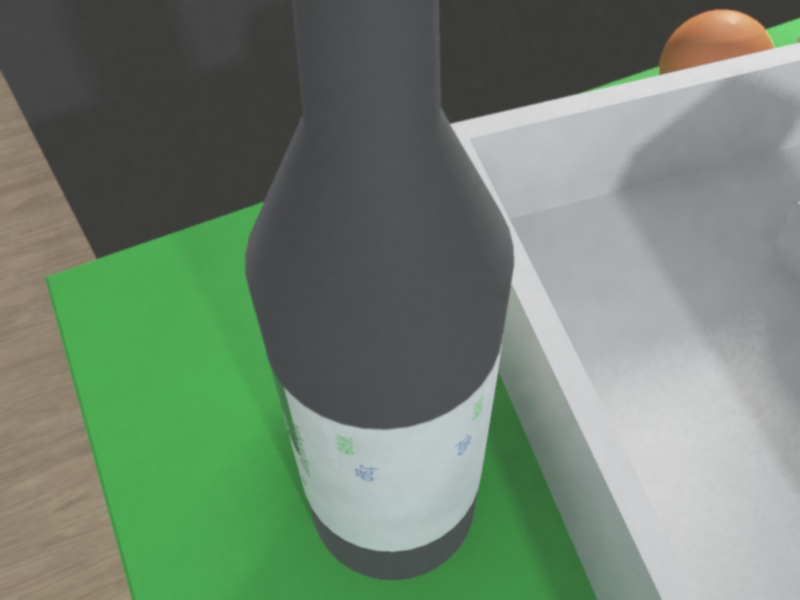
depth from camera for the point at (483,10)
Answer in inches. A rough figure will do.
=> 36
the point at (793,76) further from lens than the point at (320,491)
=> yes
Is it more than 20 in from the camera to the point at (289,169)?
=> no
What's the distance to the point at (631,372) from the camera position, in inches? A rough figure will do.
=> 17
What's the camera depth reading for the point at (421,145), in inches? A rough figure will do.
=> 7
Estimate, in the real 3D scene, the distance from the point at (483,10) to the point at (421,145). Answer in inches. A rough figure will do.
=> 30
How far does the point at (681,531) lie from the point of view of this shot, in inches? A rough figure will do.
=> 15
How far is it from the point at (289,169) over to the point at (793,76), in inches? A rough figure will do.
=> 14
